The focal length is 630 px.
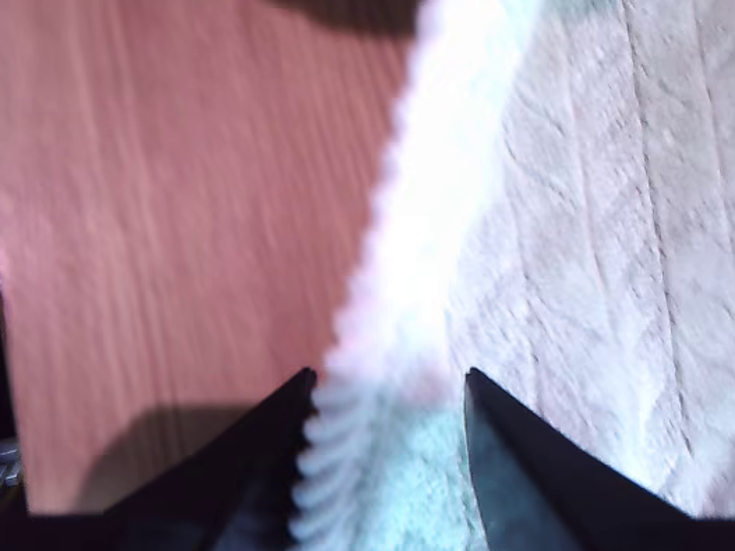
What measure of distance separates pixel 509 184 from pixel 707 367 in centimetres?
7.0

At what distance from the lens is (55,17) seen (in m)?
0.13

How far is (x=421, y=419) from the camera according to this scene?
136 mm

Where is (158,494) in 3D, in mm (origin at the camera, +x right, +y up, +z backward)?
(-27, -29, -84)

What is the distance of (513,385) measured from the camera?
5.75 inches

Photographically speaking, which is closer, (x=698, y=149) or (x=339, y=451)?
(x=339, y=451)

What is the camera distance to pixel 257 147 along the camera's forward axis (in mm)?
138

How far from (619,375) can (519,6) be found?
96 millimetres

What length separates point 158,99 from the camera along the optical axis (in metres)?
0.13

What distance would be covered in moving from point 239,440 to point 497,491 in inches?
1.73

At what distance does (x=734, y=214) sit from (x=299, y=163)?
0.387ft

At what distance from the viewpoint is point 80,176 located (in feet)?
0.42

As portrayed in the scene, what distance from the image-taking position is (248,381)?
0.432ft

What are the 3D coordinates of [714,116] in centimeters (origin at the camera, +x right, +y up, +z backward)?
(9.5, 4.4, -17.1)

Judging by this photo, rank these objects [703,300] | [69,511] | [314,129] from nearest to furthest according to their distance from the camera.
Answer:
1. [69,511]
2. [314,129]
3. [703,300]

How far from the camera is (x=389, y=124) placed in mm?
146

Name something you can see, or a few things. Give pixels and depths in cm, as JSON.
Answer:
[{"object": "towel", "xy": [622, 198], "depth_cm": 15.9}]

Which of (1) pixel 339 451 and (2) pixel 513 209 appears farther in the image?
(2) pixel 513 209
